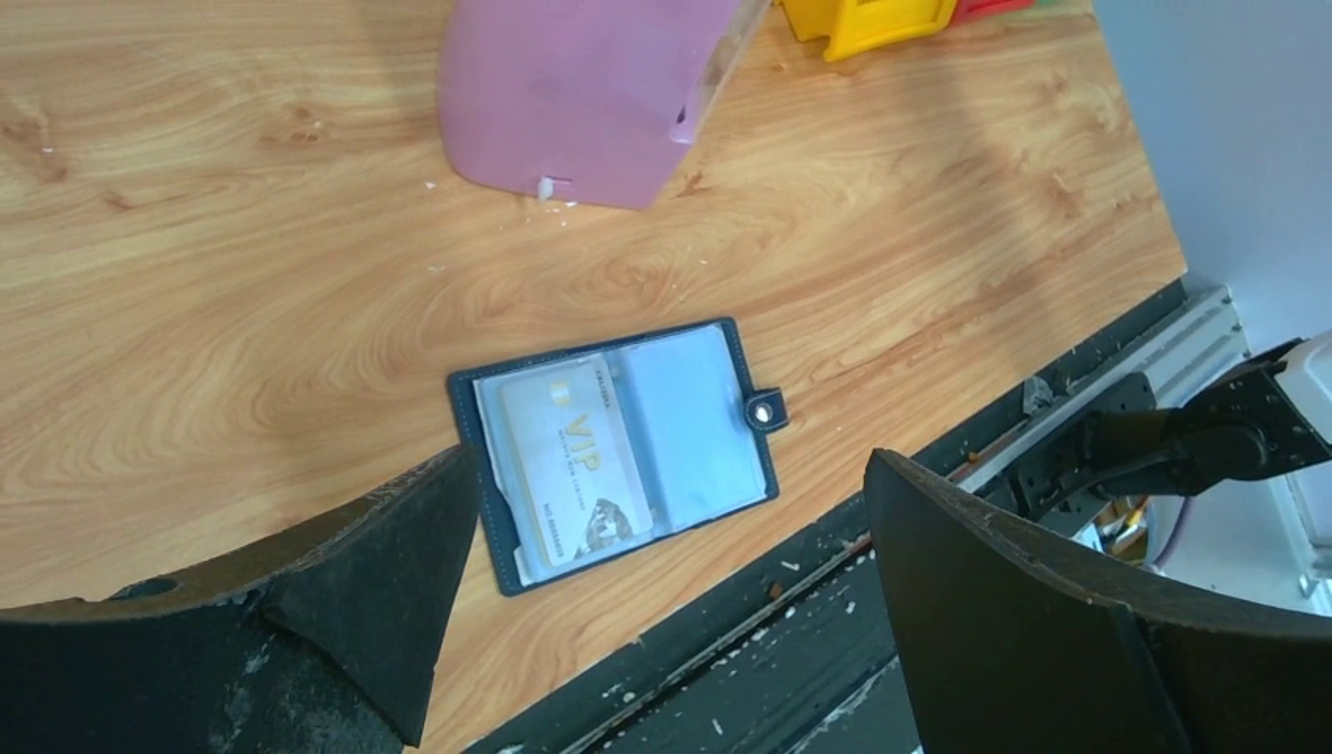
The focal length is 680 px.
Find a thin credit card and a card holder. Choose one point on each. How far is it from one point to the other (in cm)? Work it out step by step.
Thin credit card: at (561, 404), depth ≈ 31.8 cm
Card holder: at (622, 424), depth ≈ 33.1 cm
Difference across the image ≈ 2.9 cm
Depth difference = 33.1 - 31.8 = 1.3 cm
Straight-line distance = √(difference across the image² + depth difference²) = √(2.9² + 1.3²) = 3.2 cm
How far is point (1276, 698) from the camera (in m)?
0.050
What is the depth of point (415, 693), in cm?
11.2
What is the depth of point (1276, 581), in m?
0.639
